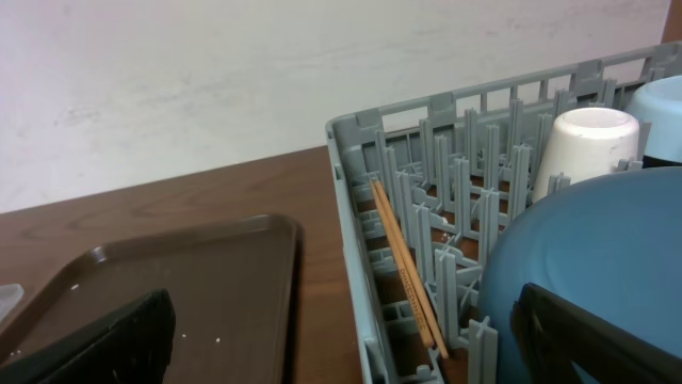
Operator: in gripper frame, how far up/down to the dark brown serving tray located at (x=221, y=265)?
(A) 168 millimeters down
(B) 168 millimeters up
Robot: A
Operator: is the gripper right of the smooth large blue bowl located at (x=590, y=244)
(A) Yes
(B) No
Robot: B
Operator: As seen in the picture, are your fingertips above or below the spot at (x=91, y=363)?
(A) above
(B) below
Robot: A
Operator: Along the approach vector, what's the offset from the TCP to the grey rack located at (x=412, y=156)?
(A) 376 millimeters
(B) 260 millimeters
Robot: A
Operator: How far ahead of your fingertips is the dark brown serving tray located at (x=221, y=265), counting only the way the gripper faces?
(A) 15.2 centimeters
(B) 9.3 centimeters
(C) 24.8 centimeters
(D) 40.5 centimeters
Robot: C
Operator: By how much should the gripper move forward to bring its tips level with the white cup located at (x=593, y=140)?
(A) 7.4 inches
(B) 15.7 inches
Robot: A
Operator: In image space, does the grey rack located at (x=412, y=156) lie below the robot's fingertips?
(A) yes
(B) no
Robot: B
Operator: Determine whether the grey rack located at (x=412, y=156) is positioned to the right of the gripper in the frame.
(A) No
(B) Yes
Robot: B
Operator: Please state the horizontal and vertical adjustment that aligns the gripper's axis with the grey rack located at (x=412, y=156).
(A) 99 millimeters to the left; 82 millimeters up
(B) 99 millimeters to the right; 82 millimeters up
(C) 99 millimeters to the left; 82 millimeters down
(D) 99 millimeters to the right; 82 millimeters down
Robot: D
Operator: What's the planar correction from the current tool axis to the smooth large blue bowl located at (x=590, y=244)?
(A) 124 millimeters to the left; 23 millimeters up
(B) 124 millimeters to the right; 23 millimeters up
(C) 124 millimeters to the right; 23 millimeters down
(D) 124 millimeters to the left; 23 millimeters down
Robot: C
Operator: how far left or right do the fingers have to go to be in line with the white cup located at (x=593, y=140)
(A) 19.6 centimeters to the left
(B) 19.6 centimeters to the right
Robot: B
